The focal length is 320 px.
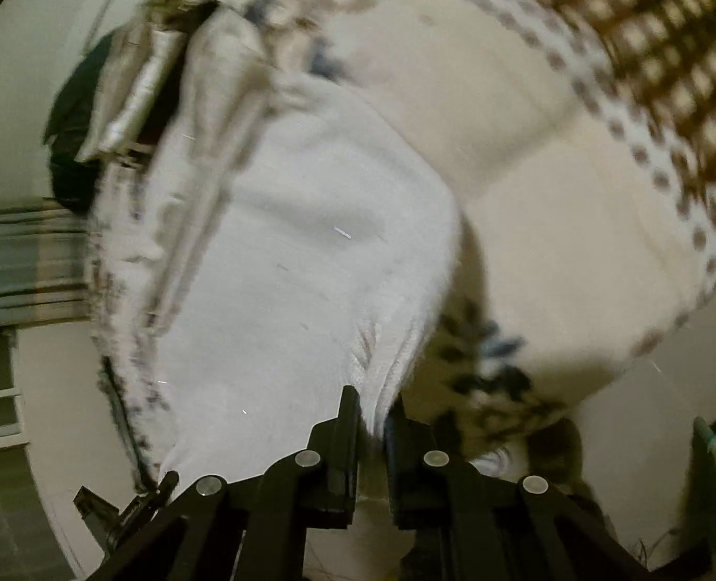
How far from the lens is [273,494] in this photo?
59 mm

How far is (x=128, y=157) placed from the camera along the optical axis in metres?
0.441

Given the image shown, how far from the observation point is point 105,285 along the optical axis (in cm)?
80.6

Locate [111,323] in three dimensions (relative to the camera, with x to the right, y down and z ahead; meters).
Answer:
(-0.737, 0.082, 0.750)

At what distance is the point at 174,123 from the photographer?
1.298 ft

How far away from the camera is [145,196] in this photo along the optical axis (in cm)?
46.6

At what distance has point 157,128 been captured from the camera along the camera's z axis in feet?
1.398

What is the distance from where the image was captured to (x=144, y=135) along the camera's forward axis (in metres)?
0.419

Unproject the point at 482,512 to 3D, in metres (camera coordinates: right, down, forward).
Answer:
(0.026, 0.046, 0.051)

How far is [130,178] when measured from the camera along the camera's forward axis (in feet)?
1.963

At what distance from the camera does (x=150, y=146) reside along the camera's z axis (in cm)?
45.1

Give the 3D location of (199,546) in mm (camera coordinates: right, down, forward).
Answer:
(-31, 48, 41)
